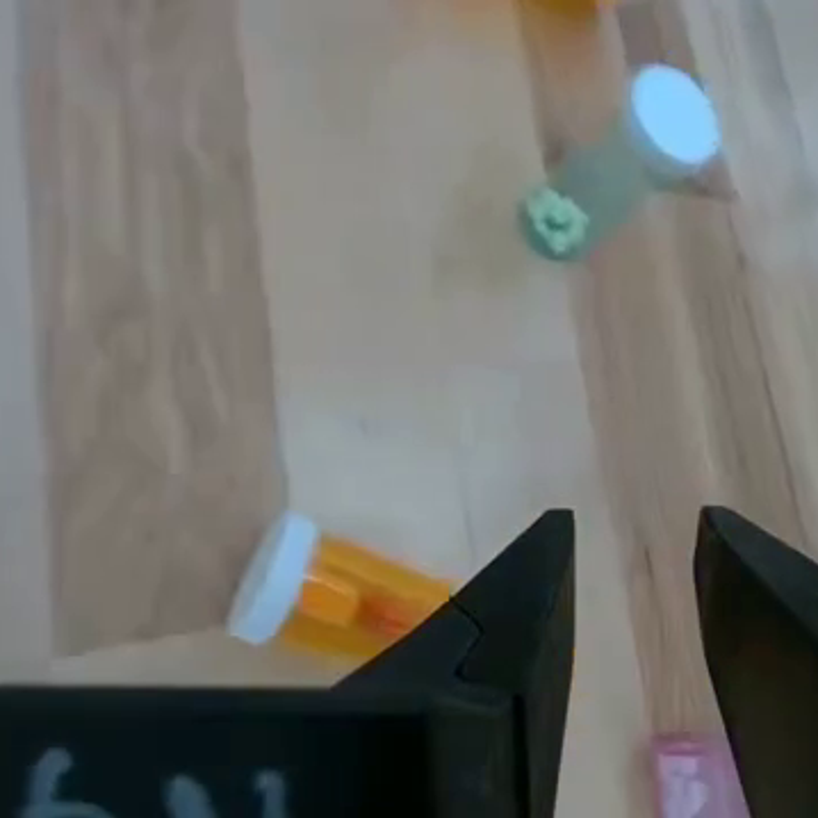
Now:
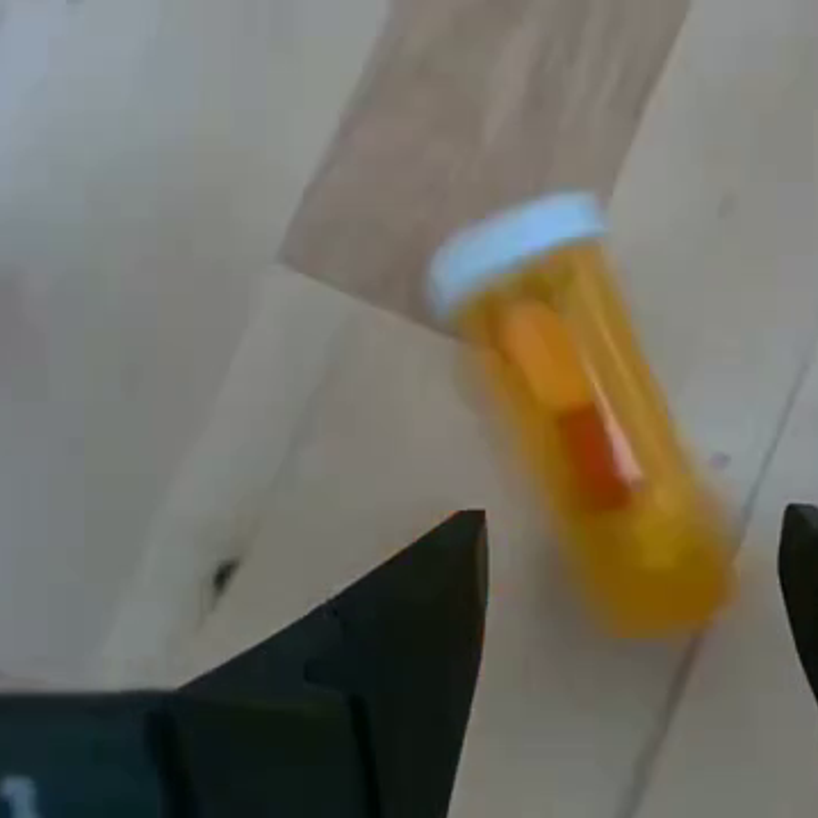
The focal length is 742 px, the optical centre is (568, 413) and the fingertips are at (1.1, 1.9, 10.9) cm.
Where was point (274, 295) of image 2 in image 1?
[70, 681]
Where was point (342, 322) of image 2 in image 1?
[141, 664]
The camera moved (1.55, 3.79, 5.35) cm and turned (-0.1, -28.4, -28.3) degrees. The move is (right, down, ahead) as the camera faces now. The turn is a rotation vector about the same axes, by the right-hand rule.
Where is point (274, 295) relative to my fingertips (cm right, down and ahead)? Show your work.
In image 1: (70, 681)
Lens distortion: small
Corrected for the turn = (70, 681) rotated by (0.1, 28.4, 28.3) degrees = (435, 491)
Parallax in y = 491 - 295 = 196 px
Pixels from centre = 491 - 413 = 78 px
Depth = (focal length * move down - pixels from centre * move ahead) / parallax = (742 * 3.79 - 78 * 5.35) / 196 = (2812.18 - 417.3) / 196 = 2394.88 / 196 = 12.2 cm
Right of the camera = (x - centre x) * depth / focal length = (274 - 568) * 12.2 / 742 = -4.8 cm
Down from the camera = (y - centre y) * depth / focal length = (295 - 413) * 12.2 / 742 = -1.9 cm
From the fingertips = (right, down, depth) - fingertips = (-4.8, -1.9, 12.2) - (1.1, 1.9, 10.9) = (-5.9, -3.8, 1.3) cm
If I closed now, would that point be between the fingertips? no
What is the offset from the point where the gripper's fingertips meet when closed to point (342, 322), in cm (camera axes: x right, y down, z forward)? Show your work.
In image 1: (141, 664)
Lens distortion: small
Corrected for the turn = (141, 664) rotated by (0.1, 28.4, 28.3) degrees = (482, 509)
Parallax in y = 509 - 322 = 187 px
Pixels from centre = 509 - 413 = 96 px
Depth = (focal length * move down - pixels from centre * move ahead) / parallax = (742 * 3.79 - 96 * 5.35) / 187 = (2812.18 - 513.6) / 187 = 2298.58 / 187 = 12.3 cm
Right of the camera = (x - centre x) * depth / focal length = (342 - 568) * 12.3 / 742 = -3.7 cm
Down from the camera = (y - centre y) * depth / focal length = (322 - 413) * 12.3 / 742 = -1.5 cm
From the fingertips = (right, down, depth) - fingertips = (-3.7, -1.5, 12.3) - (1.1, 1.9, 10.9) = (-4.8, -3.4, 1.4) cm
If I closed now, would that point be between the fingertips? no
